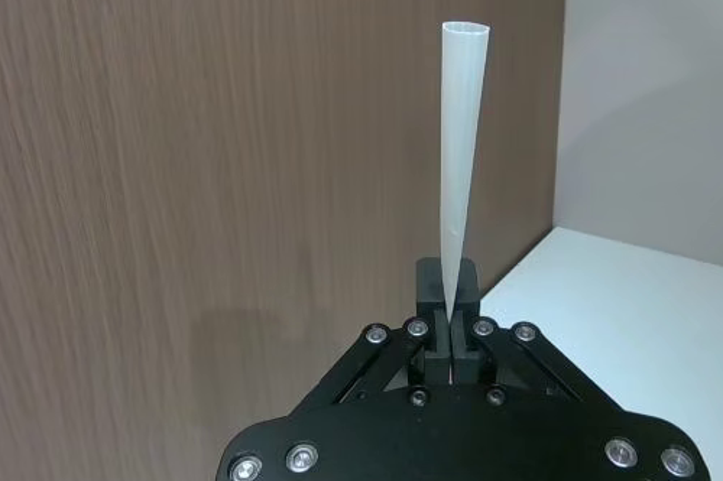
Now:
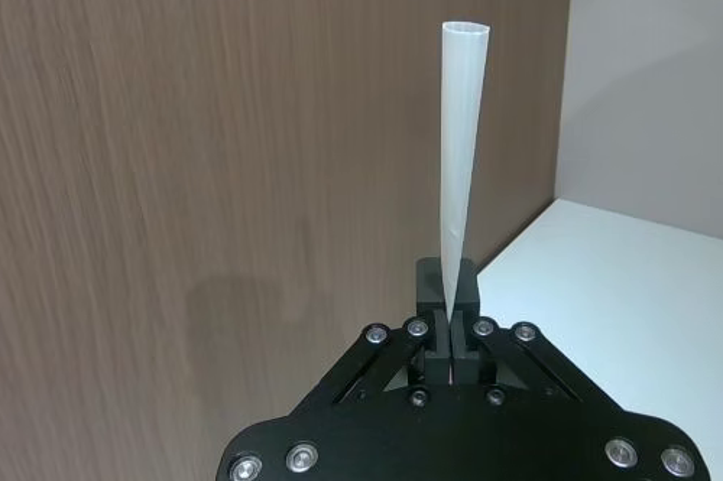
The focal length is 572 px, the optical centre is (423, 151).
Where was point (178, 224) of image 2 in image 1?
[186, 258]
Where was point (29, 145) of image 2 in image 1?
[49, 186]
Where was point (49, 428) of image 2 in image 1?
[62, 458]
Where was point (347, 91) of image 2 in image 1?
[347, 127]
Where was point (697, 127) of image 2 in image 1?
[691, 154]
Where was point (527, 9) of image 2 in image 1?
[521, 42]
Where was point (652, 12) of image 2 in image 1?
[643, 43]
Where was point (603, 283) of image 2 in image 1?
[602, 309]
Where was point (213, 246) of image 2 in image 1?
[219, 278]
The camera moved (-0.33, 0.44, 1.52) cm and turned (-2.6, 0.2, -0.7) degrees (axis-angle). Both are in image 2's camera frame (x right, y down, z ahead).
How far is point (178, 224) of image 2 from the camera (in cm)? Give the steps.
Match in image 1: (186, 258)
Lens distortion: small
Without the rotation = (186, 258) rotated by (2.6, -0.2, 0.7) degrees = (184, 229)
Shift in x = 184 - 178 = 6 px, too small to triangulate
Depth by eye ~ 28.8 cm
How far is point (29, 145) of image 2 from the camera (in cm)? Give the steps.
Match in image 1: (49, 186)
Lens distortion: small
Without the rotation = (49, 186) rotated by (2.6, -0.2, 0.7) degrees = (46, 155)
Shift in x = 46 - 29 = 17 px
Pixels from centre = 46 - 423 = -377 px
Depth = (focal length * move right - pixels from centre * move ahead) / shift = (572 * (-0.33) - (-377) * 1.52) / 17 = (-188.76 - (-573.04)) / 17 = 384.28 / 17 = 22.6 cm
